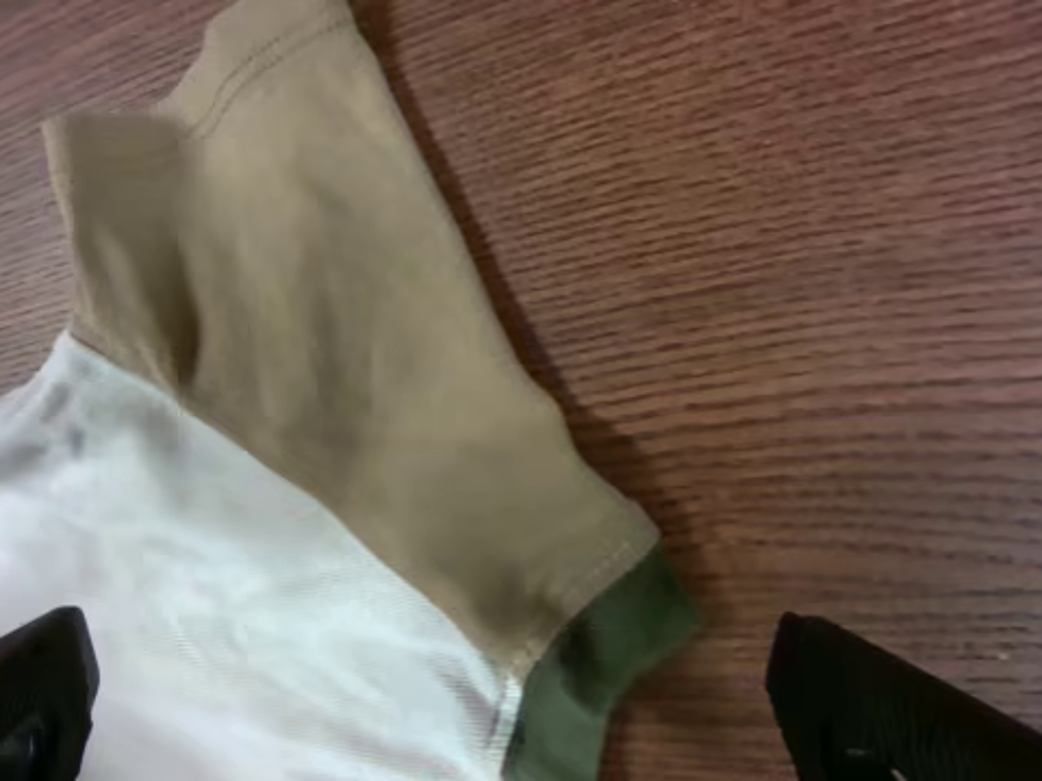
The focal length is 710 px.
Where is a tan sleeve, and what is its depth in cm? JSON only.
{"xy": [285, 296], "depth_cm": 14.7}
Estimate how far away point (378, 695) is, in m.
0.150
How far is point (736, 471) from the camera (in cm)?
12.0
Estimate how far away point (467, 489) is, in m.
0.137
